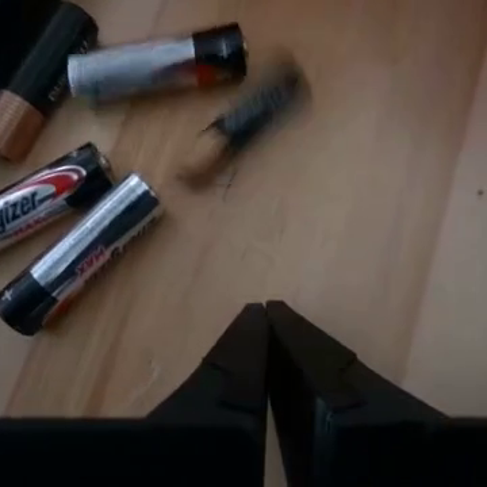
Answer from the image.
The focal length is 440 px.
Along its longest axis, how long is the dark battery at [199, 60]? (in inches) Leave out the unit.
1.9
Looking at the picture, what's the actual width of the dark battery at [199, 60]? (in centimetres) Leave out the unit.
1.2
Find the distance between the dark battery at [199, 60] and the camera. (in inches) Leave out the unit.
4.5
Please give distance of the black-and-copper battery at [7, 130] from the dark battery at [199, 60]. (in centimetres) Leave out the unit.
5.5
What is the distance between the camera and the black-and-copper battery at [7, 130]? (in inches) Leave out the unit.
4.7
